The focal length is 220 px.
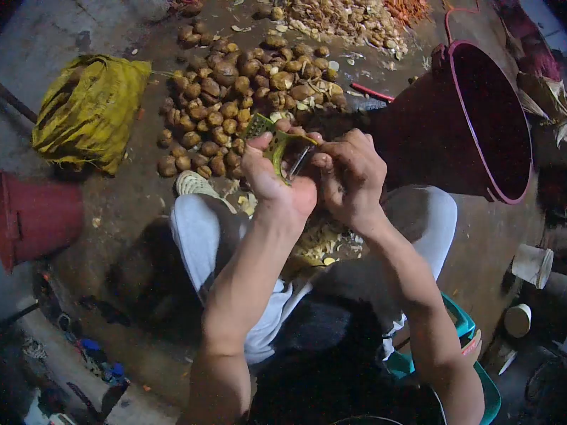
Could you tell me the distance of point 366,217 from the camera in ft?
0.77

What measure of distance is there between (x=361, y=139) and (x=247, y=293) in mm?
233

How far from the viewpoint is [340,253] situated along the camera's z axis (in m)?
0.86

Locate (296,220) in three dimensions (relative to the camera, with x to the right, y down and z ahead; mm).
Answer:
(15, 9, 238)

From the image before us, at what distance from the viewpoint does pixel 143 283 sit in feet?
2.80

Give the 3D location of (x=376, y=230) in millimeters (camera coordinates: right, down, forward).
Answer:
(119, 23, 258)

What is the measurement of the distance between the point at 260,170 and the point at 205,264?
0.18m

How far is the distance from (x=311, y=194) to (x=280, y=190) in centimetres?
3.7

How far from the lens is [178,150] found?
751 mm

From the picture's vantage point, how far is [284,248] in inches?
10.11

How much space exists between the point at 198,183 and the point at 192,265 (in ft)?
1.64

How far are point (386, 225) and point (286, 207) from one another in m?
0.15

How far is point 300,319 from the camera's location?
41.4 centimetres

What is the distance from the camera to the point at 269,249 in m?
0.25

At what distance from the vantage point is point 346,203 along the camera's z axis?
228 millimetres

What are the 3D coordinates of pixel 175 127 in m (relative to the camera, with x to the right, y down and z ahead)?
(-0.423, -0.333, 0.733)

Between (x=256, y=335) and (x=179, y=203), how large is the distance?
28.3 centimetres

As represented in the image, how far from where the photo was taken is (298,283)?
0.48 m
